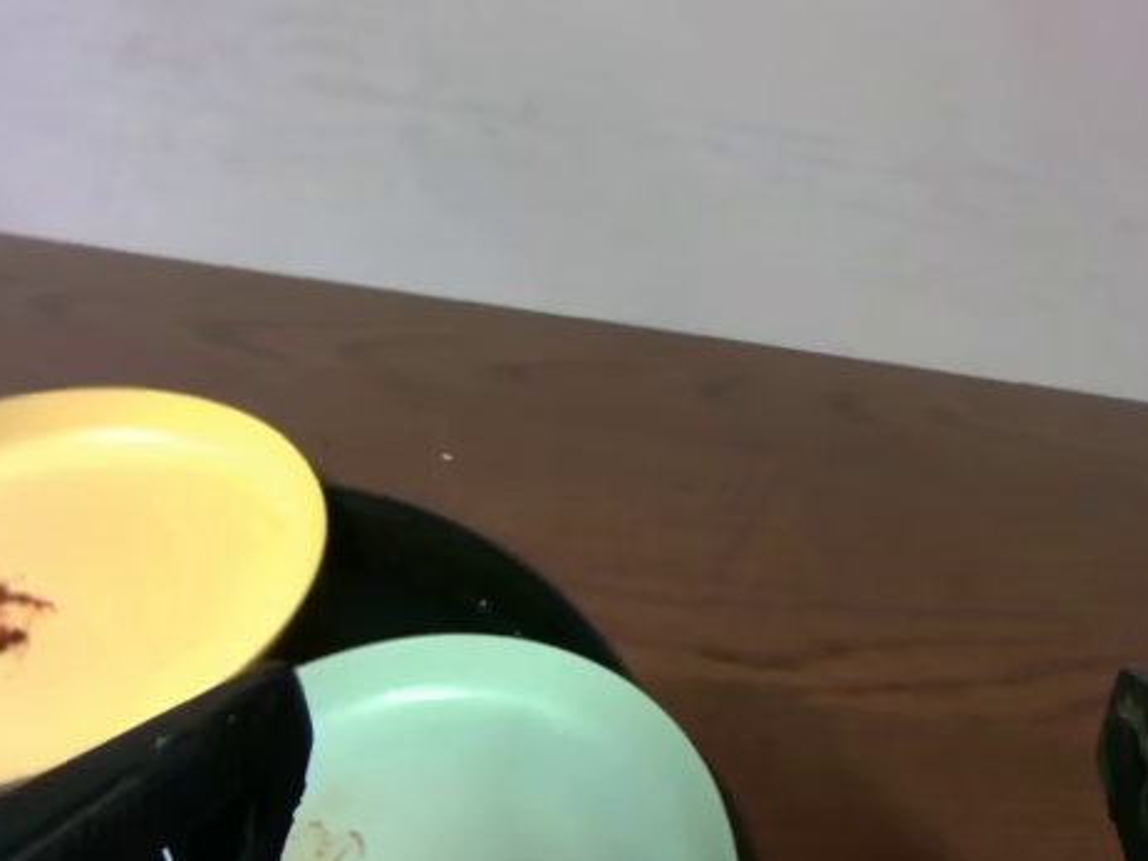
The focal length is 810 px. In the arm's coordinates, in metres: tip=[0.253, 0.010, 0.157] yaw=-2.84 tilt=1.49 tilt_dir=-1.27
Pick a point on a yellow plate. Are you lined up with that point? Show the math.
Yellow plate: pixel (80, 584)
Where the gripper would land if lowered straight down: below the picture
Error right in the picture ≈ -0.219 m
Error up in the picture ≈ 0.164 m
Picture right, in the arm's axes = (cos(yaw), sin(yaw)) = (cos(-2.84), sin(-2.84)) = (-0.955, -0.297)
Picture up, in the arm's axes = (-sin(yaw), cos(yaw)) = (0.297, -0.955)
Move = error right · picture right + error up · picture up = -0.219 · (-0.955, -0.297) + 0.164 · (0.297, -0.955) = (0.258, -0.092) m
New position = tip + move = (0.253, 0.010) + (0.258, -0.092) = (0.511, -0.082) m
Length of the move = √(0.258² + (-0.092)²) = 0.274 m
Lined up (within 0.02 m)? 0.274 ≥ 0.02, so no
